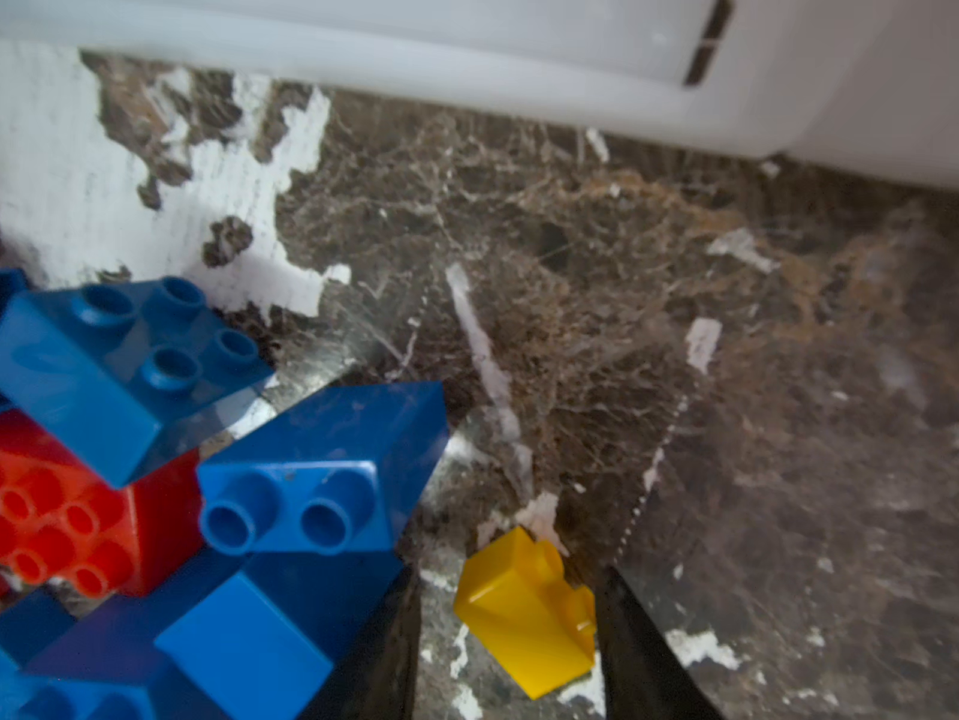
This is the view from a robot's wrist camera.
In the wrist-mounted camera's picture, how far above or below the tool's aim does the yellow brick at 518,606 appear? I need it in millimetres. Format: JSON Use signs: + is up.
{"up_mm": -2}
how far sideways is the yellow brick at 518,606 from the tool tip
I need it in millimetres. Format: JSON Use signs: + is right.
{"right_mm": 3}
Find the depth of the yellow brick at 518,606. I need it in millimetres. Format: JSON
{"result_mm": 94}
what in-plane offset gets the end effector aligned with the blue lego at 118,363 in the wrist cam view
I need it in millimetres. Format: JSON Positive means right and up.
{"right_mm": -71, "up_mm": 54}
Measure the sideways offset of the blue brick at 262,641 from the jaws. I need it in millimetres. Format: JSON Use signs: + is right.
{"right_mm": -50}
